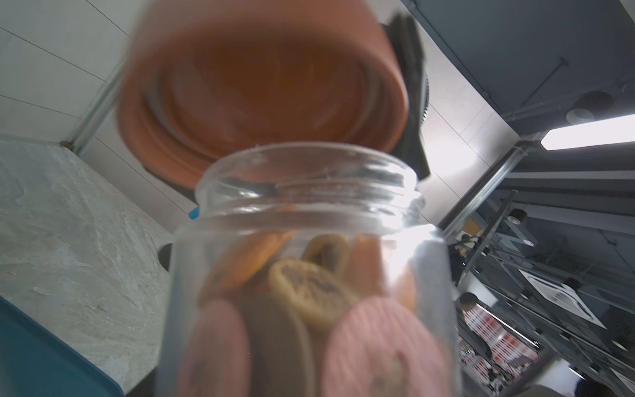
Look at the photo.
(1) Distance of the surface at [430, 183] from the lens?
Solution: ~711 millimetres
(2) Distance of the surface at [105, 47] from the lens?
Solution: ~543 millimetres
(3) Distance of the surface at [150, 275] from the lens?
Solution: ~467 millimetres
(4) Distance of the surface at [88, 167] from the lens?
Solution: ~584 millimetres
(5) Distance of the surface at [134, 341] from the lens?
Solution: ~348 millimetres
